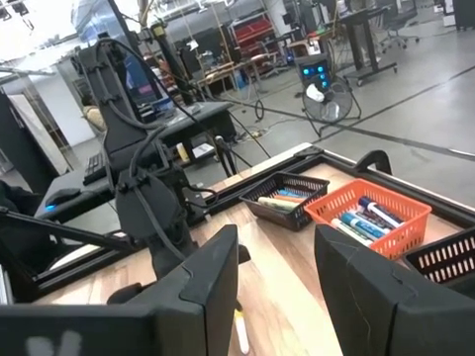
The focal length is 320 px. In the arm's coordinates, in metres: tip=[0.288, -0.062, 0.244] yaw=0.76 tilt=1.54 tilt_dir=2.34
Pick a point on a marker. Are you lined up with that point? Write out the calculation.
Marker: pixel (366, 203)
Going straight down, the gripper lands: below the picture
Offset right in the picture ≈ 0.122 m
Offset up in the picture ≈ 0.368 m
Picture right, in the arm's axes = (cos(yaw), sin(yaw)) = (cos(0.76), sin(0.76)) = (0.725, 0.689)
Picture up, in the arm's axes = (-sin(yaw), cos(yaw)) = (-0.689, 0.725)
Move = offset right * picture right + offset up * picture up = 0.122 * (0.725, 0.689) + 0.368 * (-0.689, 0.725) = (-0.165, 0.351) m
Goal = tip + move = (0.288, -0.062) + (-0.165, 0.351) = (0.123, 0.289) m
Distance to move = sqrt((-0.165)^2 + 0.351^2) = 0.388 m
Lined up (within 0.02 m)? 0.388 >= 0.02, so no
